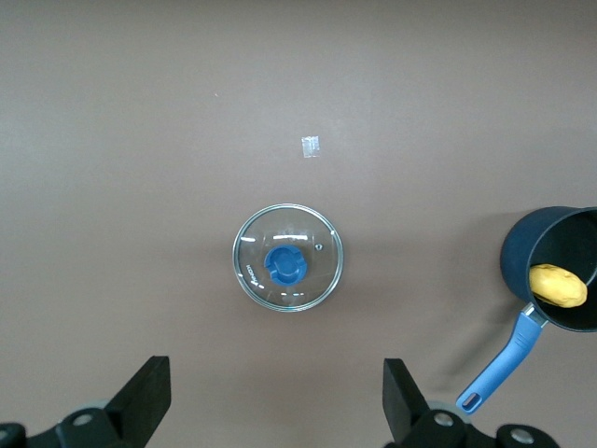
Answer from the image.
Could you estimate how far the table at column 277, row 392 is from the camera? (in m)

approx. 0.602 m

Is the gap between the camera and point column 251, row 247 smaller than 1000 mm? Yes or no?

yes

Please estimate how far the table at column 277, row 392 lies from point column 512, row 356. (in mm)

approx. 360 mm

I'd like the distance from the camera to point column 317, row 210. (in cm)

approx. 55.5 cm

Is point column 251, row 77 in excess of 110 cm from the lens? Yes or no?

no

